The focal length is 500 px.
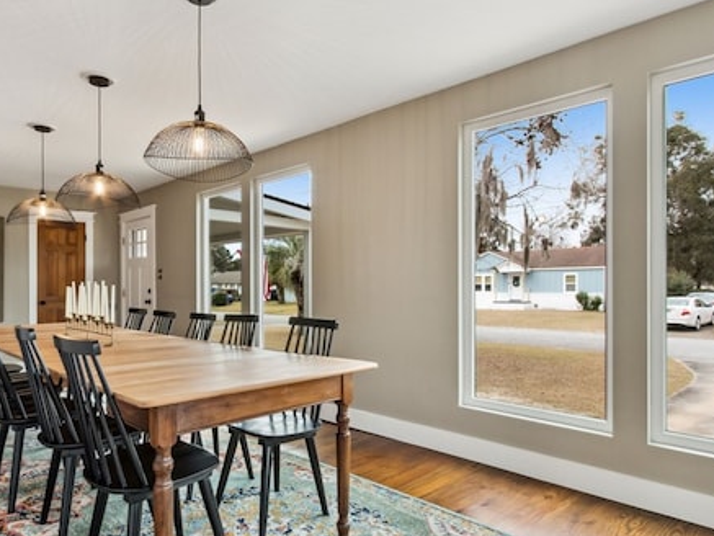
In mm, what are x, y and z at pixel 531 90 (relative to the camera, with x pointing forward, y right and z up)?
(3156, 1042, 1061)

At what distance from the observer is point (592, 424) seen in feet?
9.44

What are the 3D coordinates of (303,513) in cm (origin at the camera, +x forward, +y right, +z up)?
(239, -27, -123)

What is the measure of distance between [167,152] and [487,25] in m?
1.75

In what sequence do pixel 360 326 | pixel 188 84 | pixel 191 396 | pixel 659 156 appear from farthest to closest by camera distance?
pixel 360 326 → pixel 188 84 → pixel 659 156 → pixel 191 396

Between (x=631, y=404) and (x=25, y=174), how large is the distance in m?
6.29

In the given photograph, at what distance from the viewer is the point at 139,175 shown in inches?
228

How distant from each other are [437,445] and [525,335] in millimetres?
968

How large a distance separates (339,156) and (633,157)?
2175 millimetres

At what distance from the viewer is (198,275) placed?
5.58 metres

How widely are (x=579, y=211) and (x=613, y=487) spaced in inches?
61.1

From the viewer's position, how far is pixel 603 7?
8.48ft

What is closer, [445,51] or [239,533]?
[239,533]

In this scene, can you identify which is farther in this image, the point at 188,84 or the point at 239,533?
the point at 188,84

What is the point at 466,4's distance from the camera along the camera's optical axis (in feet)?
8.12

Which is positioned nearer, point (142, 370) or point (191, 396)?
point (191, 396)

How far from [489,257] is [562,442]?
4.05 ft

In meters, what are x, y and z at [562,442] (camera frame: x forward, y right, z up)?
(2.91, 1.18, -1.01)

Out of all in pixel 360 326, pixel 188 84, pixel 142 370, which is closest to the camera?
pixel 142 370

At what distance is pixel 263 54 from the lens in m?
2.90

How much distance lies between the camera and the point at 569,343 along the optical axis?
310 cm

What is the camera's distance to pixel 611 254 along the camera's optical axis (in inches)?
111

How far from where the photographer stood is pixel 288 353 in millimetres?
2734
